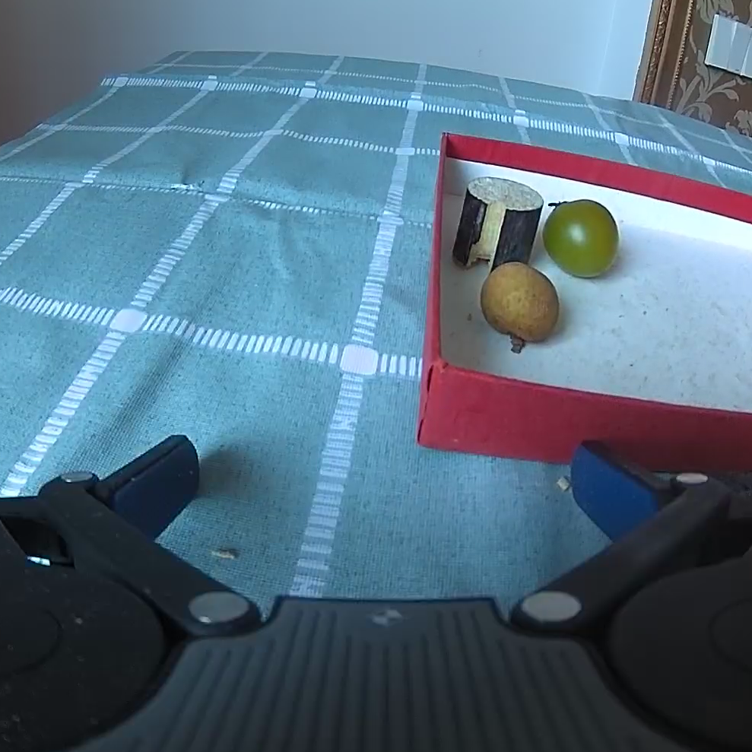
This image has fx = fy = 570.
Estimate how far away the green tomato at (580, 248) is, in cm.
24.4
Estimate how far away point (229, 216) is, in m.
0.265
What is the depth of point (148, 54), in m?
0.693
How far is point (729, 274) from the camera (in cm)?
26.9
